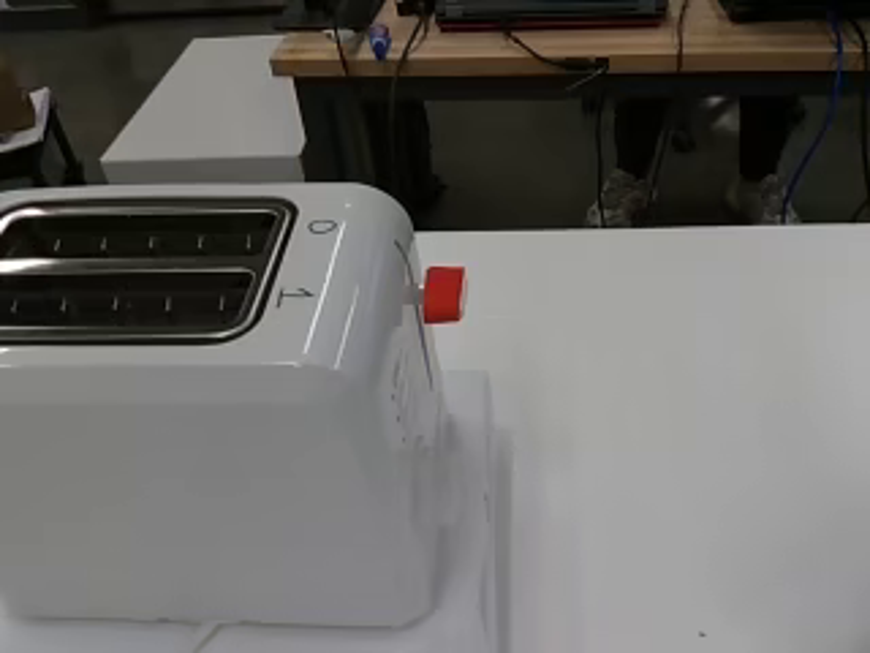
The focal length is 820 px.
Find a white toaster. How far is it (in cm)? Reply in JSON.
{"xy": [221, 431], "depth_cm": 34.5}
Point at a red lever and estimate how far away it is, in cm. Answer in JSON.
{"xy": [444, 281], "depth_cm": 41.5}
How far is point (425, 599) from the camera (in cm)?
42.1
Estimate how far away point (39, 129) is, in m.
1.991
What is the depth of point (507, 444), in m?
0.579
